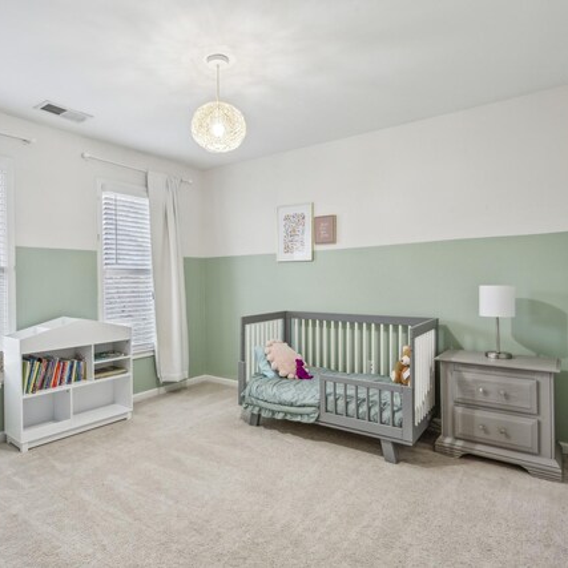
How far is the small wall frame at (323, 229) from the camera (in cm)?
392.6
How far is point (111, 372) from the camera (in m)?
3.594
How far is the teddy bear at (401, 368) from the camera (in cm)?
283.0
